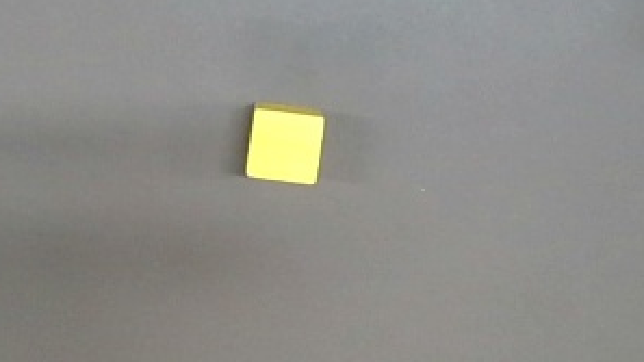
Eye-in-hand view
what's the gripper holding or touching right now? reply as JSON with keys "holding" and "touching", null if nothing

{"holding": null, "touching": null}

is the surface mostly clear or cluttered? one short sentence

The surface is mostly clear.

How far should the jaws open to grab the yellow block at (285, 146)? Reply in plain English.

I'd put it at 5.5cm.

Along the viewing direction, how far away is the yellow block at (285, 146)? Reply in plain English.

Approximately 59.0cm.

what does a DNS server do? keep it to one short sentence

It translates domain names into IP addresses.

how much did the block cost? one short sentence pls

I can't tell the block's price from a photo.

